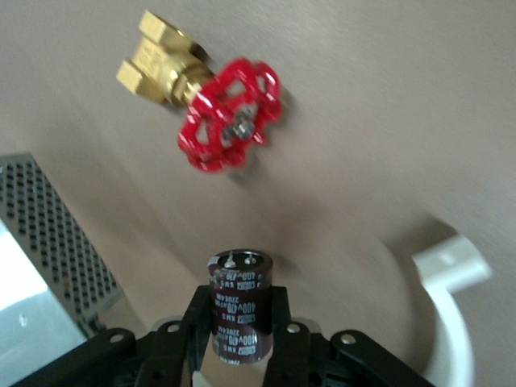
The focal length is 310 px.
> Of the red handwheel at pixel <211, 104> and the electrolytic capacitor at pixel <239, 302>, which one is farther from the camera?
The electrolytic capacitor, by depth.
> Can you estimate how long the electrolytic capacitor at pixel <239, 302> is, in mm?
Estimated 51 mm.
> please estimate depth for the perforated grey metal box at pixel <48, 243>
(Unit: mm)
The perforated grey metal box at pixel <48, 243> sits about 176 mm away.
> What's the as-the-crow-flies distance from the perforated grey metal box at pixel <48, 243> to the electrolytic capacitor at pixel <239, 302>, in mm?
They're about 121 mm apart.
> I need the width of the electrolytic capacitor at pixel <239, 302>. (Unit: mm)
That'd be about 26 mm.
